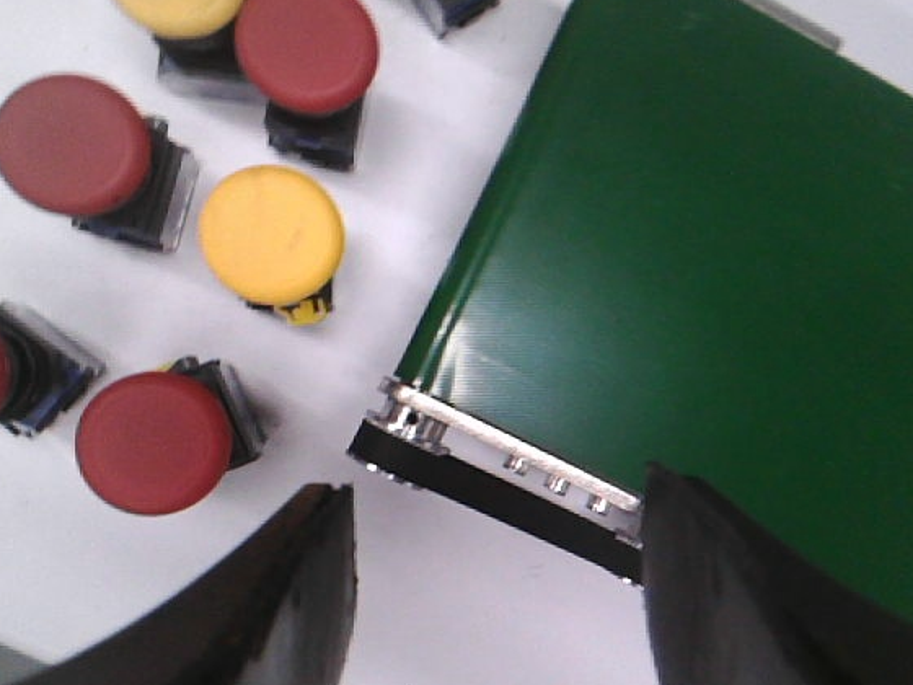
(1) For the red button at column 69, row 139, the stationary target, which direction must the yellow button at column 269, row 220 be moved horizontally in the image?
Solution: left
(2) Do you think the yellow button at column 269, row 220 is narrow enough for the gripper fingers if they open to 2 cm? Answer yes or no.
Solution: no
